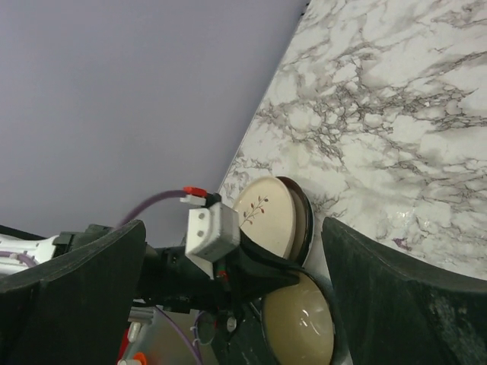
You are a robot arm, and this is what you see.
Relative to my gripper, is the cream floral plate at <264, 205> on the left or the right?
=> right
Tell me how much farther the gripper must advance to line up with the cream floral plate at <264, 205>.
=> around 0.237 metres
